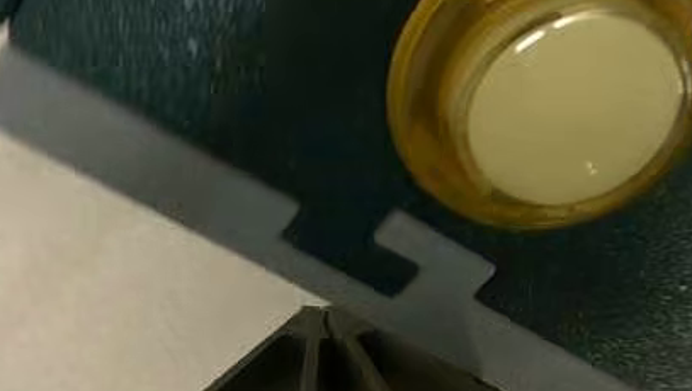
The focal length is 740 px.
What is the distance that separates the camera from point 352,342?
0.116 metres

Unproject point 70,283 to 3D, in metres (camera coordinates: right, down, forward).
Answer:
(-0.076, 0.024, 0.196)

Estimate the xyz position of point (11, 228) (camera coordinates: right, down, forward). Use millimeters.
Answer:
(-88, 9, 186)

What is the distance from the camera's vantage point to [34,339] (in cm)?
20.6

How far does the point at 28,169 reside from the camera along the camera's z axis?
0.178m

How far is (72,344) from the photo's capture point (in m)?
0.208

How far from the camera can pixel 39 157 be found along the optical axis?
0.177 meters

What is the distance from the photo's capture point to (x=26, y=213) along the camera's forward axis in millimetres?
184

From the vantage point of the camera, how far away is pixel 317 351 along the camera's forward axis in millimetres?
115

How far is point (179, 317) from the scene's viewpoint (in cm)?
20.5

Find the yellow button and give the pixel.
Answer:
(553,75)
